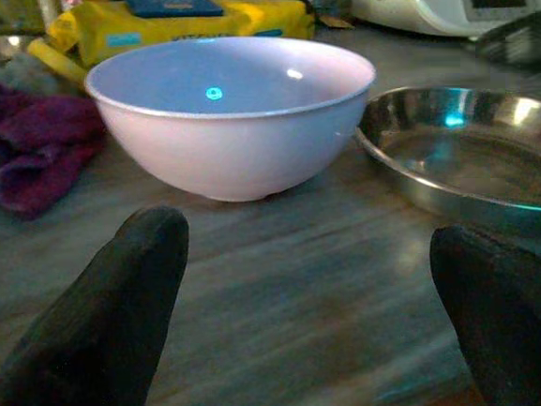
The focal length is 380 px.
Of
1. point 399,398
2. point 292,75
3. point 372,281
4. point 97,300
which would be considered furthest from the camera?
point 292,75

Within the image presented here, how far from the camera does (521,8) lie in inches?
18.89

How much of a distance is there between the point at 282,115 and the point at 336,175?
90 millimetres

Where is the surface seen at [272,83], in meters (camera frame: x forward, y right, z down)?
(0.247, 0.002, -0.077)

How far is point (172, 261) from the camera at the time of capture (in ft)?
0.29

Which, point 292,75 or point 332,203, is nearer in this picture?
point 332,203

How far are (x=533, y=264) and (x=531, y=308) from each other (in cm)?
1.2

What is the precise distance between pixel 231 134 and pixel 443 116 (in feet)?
0.59

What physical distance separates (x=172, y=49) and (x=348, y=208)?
0.14m

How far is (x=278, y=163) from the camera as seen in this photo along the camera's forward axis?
0.15 metres

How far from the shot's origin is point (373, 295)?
5.65 inches

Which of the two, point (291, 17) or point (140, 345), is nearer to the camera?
point (140, 345)

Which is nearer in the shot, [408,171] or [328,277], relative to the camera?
[328,277]

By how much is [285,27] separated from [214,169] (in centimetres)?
28.3

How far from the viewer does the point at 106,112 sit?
15.7 centimetres

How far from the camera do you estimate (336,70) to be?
8.85 inches

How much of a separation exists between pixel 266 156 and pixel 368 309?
0.227 feet

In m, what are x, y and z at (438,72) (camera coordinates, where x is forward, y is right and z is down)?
(0.377, 0.170, -0.132)

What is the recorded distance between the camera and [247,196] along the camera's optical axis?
0.17 metres

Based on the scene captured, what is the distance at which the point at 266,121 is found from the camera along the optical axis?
0.440 feet

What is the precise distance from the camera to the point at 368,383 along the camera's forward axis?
116 mm

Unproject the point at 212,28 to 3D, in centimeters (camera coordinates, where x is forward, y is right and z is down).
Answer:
(35.6, -5.4, -16.2)

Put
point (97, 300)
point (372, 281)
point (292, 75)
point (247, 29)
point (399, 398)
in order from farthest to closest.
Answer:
point (247, 29) → point (292, 75) → point (372, 281) → point (399, 398) → point (97, 300)
